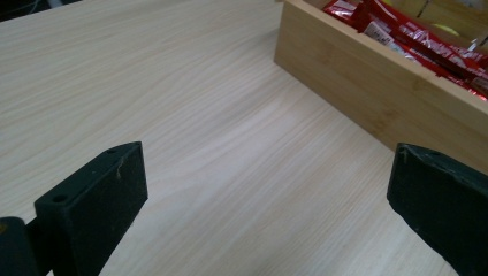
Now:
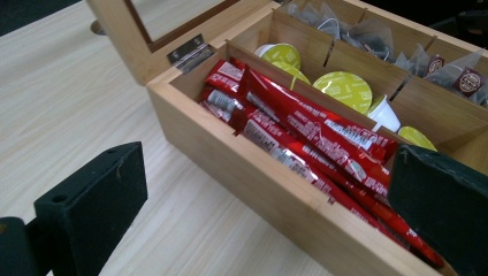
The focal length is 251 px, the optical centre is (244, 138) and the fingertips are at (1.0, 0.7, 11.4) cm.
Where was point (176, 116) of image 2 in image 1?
[304, 24]
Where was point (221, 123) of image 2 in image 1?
[346, 25]
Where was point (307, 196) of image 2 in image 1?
[419, 70]
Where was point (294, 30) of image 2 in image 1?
out of view
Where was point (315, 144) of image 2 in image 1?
[422, 44]
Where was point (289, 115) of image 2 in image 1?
[401, 25]
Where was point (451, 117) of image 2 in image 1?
out of view
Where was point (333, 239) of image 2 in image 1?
[433, 110]
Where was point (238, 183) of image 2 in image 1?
[344, 84]
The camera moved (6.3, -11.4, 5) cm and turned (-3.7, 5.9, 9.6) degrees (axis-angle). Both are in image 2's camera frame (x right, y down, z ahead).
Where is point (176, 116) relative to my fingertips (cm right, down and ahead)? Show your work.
Match in image 1: (304, 24)
Lens distortion: small
Corrected for the turn = (304, 24) rotated by (3.7, -5.9, -9.6) degrees = (257, -1)
Shift in y = -1 - 116 = -117 px
Pixels from centre = -1 - 138 = -139 px
Depth = (focal length * move down - pixels from centre * move ahead) / shift = (251 * (-11.4) - (-139) * 5) / (-117) = (-2861.4 - (-695)) / (-117) = -2166.4 / (-117) = 18.5 cm
Right of the camera = (x - centre x) * depth / focal length = (176 - 244) * 18.5 / 251 = -5.0 cm
Down from the camera = (y - centre y) * depth / focal length = (116 - 138) * 18.5 / 251 = -1.6 cm
Offset = (right, down, depth) - fingertips = (-5.0, -1.6, 18.5) - (1.0, 0.7, 11.4) = (-6.0, -2.3, 7.1) cm
Would closing now pinch that exact spot? no
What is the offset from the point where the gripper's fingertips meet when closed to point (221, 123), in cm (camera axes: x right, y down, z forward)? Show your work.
Match in image 1: (346, 25)
Lens distortion: small
Corrected for the turn = (346, 25) rotated by (3.7, -5.9, -9.6) degrees = (299, -5)
Shift in y = -5 - 123 = -128 px
Pixels from centre = -5 - 138 = -143 px
Depth = (focal length * move down - pixels from centre * move ahead) / shift = (251 * (-11.4) - (-143) * 5) / (-128) = (-2861.4 - (-715)) / (-128) = -2146.4 / (-128) = 16.8 cm
Right of the camera = (x - centre x) * depth / focal length = (221 - 244) * 16.8 / 251 = -1.5 cm
Down from the camera = (y - centre y) * depth / focal length = (123 - 138) * 16.8 / 251 = -1.0 cm
Offset = (right, down, depth) - fingertips = (-1.5, -1.0, 16.8) - (1.0, 0.7, 11.4) = (-2.5, -1.7, 5.4) cm
Would closing now pinch that exact spot? no
